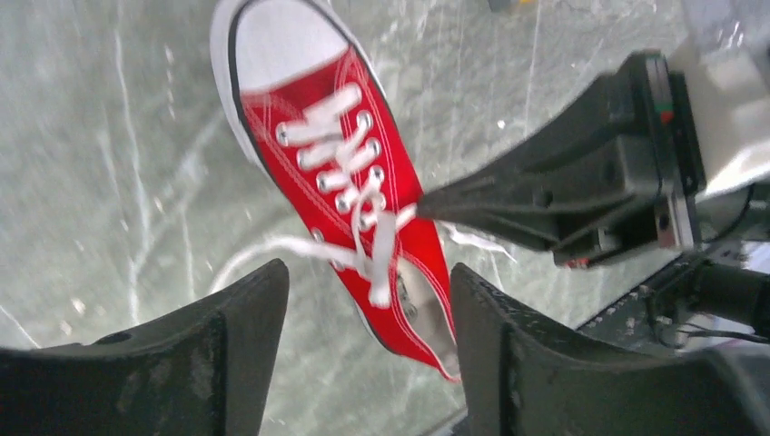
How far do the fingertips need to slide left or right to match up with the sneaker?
3.8 centimetres left, more or less.
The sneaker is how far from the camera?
The camera is 20.4 centimetres from the sneaker.
